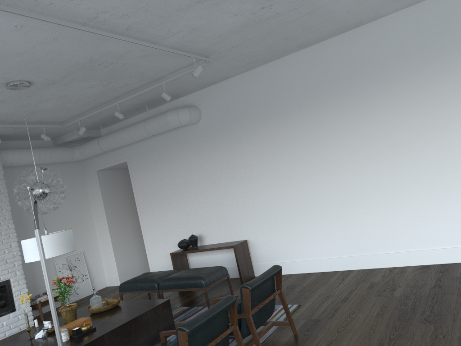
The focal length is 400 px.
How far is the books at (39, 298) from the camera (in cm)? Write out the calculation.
Edge pixels: (30, 300), (47, 297)
Actual size ~ 30.3 cm
Size in the image = sqrt((47 - 30)**2 + (300 - 297)**2) = 17 px
Depth = focal length * actual size / size in the image = 400 * 30.3 / 17 = 712.9 cm
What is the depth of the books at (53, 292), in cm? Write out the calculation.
Edge pixels: (42, 293), (57, 291)
Actual size ~ 26.6 cm
Size in the image = sqrt((57 - 42)**2 + (293 - 291)**2) = 15 px
Depth = focal length * actual size / size in the image = 400 * 26.6 / 15 = 709.3 cm
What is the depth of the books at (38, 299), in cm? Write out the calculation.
Edge pixels: (30, 300), (47, 297)
Actual size ~ 30.1 cm
Size in the image = sqrt((47 - 30)**2 + (300 - 297)**2) = 17 px
Depth = focal length * actual size / size in the image = 400 * 30.1 / 17 = 708.2 cm
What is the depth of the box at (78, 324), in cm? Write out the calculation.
Edge pixels: (61, 329), (89, 317)
Actual size ~ 32.3 cm
Size in the image = sqrt((89 - 61)**2 + (329 - 317)**2) = 30 px
Depth = focal length * actual size / size in the image = 400 * 32.3 / 30 = 430.7 cm
